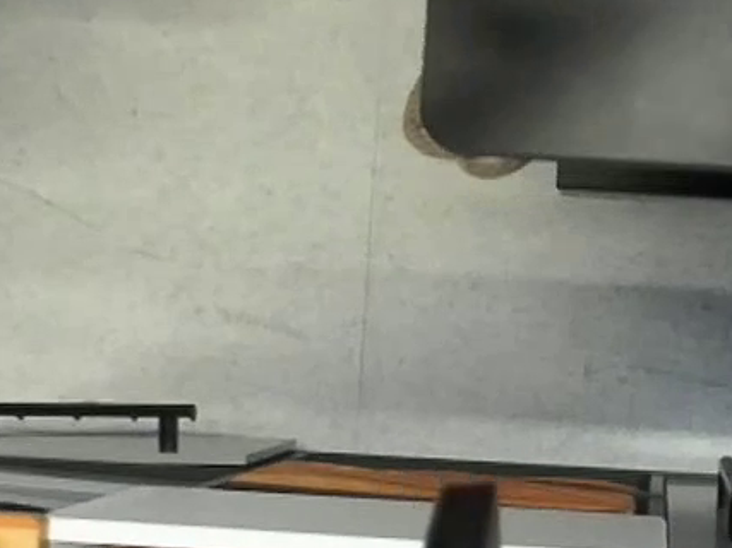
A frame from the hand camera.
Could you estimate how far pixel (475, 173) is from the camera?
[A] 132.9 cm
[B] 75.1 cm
A
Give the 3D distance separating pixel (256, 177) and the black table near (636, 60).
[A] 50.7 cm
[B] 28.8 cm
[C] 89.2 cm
C
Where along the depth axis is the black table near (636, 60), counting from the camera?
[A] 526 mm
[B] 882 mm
A
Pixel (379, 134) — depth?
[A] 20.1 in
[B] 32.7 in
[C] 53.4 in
C
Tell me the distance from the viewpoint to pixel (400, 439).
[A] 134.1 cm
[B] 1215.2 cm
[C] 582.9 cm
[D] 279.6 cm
A
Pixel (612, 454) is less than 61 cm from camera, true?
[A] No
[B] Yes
A
